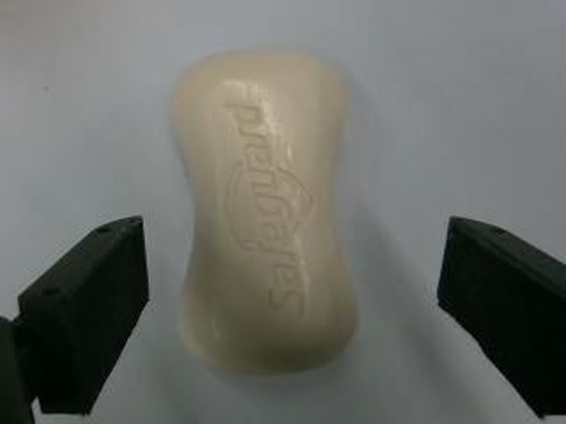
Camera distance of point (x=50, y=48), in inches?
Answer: 5.1 in
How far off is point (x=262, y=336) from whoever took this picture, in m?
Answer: 0.104 m
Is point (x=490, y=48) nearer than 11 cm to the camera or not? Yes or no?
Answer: no
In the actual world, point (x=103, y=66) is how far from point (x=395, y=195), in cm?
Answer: 11.1 cm
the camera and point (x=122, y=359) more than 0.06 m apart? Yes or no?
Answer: yes
